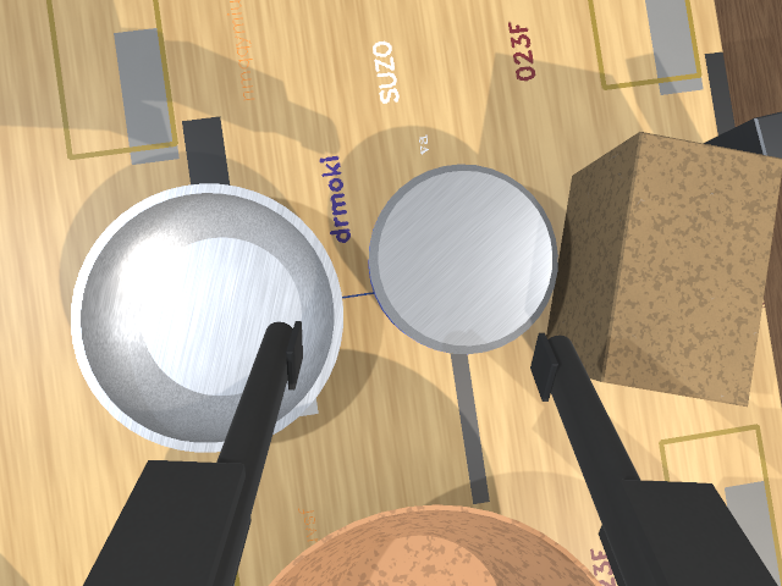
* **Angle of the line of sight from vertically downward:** 3 degrees
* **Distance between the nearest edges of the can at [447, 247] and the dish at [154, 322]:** 1.4cm
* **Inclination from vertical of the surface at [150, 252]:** 54 degrees
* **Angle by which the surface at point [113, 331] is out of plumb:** 47 degrees
